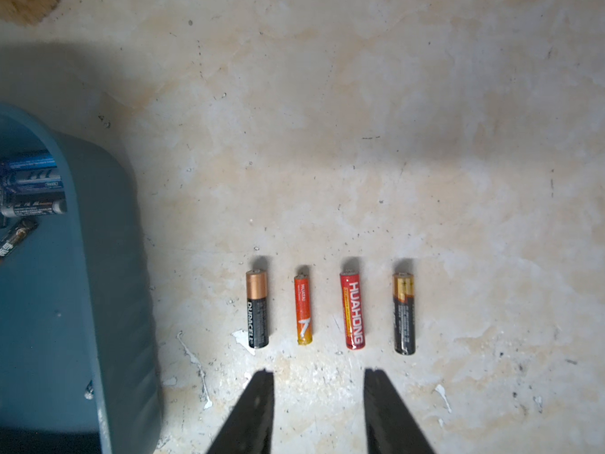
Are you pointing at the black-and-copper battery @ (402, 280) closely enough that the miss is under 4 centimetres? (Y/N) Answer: N
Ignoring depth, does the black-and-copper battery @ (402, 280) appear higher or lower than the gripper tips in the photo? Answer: higher
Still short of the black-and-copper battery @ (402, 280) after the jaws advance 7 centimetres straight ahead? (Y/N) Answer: Y
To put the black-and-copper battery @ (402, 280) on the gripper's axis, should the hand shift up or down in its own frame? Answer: down
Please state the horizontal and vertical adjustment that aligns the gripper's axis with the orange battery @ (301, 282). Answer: 0.7 centimetres left and 4.0 centimetres down
